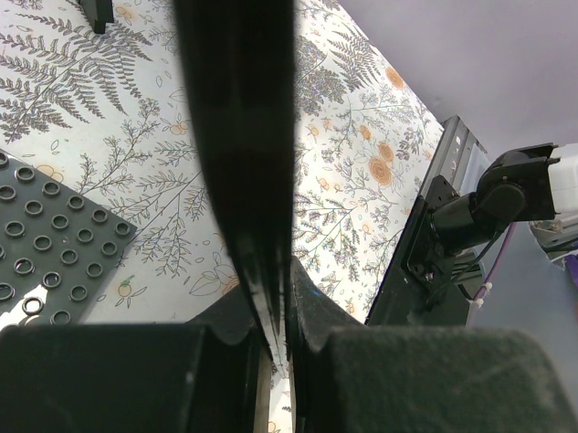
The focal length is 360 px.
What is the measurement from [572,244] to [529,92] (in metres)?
0.294

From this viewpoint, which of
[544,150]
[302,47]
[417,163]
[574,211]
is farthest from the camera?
[417,163]

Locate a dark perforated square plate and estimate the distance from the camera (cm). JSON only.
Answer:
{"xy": [44, 244], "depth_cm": 20.8}

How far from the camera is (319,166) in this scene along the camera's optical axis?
0.390 meters

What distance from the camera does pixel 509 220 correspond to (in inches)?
14.90

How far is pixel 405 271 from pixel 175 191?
268mm

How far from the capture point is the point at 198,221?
11.07 inches

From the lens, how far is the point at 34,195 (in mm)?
214

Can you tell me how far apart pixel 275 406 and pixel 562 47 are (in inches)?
24.39

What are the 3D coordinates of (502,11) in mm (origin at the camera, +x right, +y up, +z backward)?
(314, 301, -526)

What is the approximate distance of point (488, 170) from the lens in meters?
0.389

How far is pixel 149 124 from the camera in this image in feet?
0.949

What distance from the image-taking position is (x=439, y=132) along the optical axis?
23.60 inches

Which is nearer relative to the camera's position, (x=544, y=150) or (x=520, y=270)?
(x=544, y=150)

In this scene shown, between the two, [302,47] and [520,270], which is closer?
[302,47]

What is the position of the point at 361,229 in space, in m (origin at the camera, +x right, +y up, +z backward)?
(0.078, -0.014, -0.389)

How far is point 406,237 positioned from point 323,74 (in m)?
0.233

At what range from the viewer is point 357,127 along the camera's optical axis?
462 millimetres
